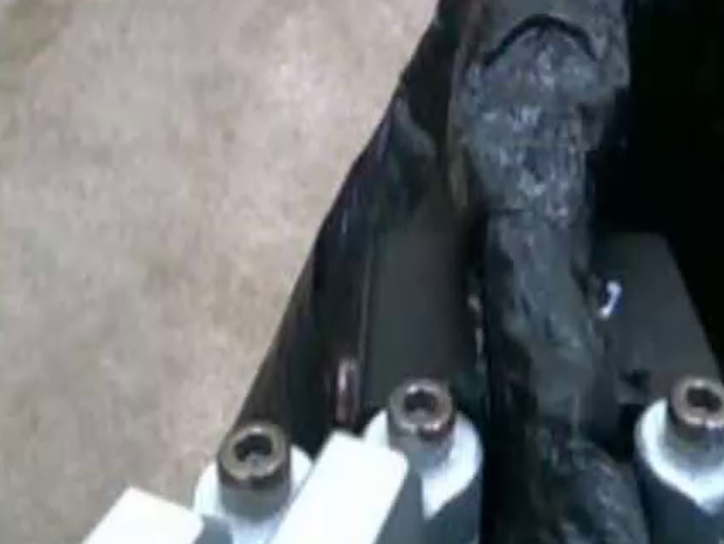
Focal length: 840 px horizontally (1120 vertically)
Which is the more faraway one, pixel 132,329 or pixel 548,377? pixel 132,329
How far back from the lens is pixel 459,449? Round it. 8 centimeters
Need depth of pixel 312,534 from the camera. Round it. 7 centimeters
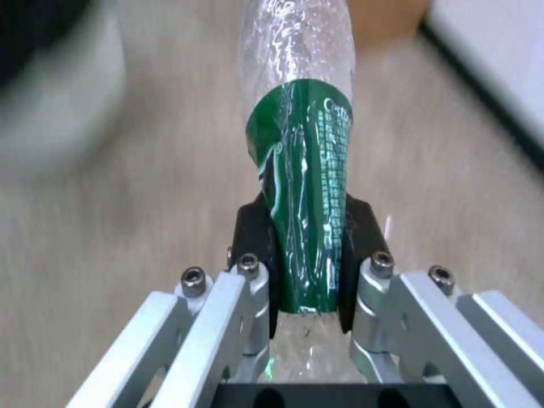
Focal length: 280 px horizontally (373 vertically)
Which is the more faraway one, pixel 484,52 or pixel 264,221? pixel 484,52
How far back from the lens is pixel 202,134? Round it. 51 centimeters
Need depth of pixel 504,196 from the camera. Round it. 58 centimeters
